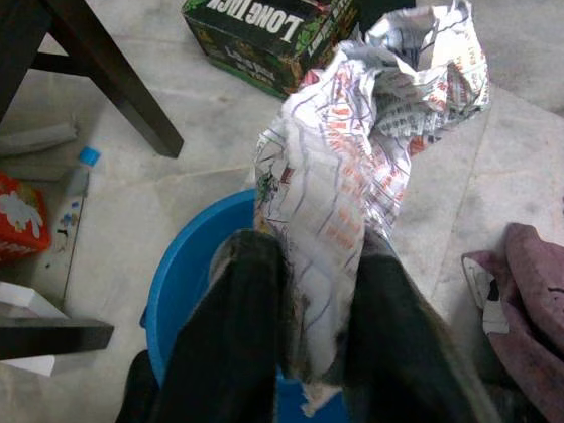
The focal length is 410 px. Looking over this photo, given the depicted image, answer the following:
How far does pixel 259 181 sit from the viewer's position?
95 millimetres

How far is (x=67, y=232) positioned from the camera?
2.355 ft

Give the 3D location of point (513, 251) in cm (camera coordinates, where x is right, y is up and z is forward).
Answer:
(32.6, -5.7, 58.5)

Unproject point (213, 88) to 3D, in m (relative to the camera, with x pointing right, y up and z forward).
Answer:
(-0.127, 0.227, 0.759)

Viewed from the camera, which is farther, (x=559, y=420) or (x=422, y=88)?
(x=559, y=420)

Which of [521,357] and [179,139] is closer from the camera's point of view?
[521,357]

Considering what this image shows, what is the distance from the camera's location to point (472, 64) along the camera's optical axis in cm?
10.3

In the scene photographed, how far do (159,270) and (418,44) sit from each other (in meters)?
0.384

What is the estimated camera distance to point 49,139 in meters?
0.745

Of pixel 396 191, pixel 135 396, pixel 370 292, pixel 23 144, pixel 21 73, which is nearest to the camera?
pixel 370 292

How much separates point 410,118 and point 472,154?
2.085ft

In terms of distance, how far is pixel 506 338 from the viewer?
1.660 feet

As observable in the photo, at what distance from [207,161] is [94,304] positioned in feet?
1.014

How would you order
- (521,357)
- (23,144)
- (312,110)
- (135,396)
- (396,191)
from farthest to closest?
(23,144), (135,396), (521,357), (396,191), (312,110)

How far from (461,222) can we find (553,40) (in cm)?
37.1

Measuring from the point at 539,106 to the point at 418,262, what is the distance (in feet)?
1.110

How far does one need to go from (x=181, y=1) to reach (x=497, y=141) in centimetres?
64.8

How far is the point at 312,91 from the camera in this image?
91mm

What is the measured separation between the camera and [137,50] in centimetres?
79.6

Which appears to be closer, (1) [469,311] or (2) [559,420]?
(2) [559,420]

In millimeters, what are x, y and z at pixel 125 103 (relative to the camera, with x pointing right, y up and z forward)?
(-216, 148, 561)

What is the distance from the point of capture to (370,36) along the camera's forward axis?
0.324 ft

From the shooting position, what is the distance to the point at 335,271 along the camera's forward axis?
65 millimetres
